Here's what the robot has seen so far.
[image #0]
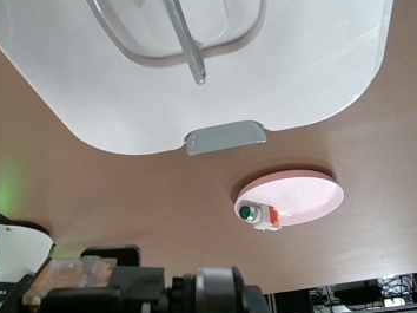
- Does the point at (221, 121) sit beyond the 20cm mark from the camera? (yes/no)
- yes
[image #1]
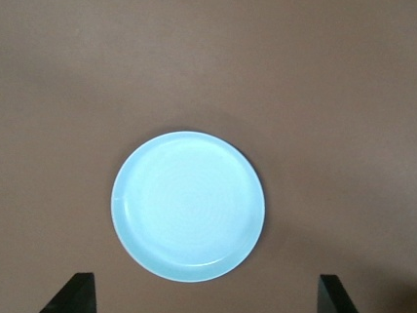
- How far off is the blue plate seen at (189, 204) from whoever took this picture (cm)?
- 47.0cm
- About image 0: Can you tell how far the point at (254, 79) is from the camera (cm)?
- 31.3cm
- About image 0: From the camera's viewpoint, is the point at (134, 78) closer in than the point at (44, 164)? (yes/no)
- yes
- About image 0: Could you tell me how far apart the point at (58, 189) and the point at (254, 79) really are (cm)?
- 51.6cm
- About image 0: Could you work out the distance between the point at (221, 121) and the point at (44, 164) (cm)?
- 40.8cm
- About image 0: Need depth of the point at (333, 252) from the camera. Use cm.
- 105.2cm
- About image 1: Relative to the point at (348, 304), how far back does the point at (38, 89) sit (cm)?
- 35.9cm
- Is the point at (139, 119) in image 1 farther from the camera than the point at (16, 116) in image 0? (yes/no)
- no
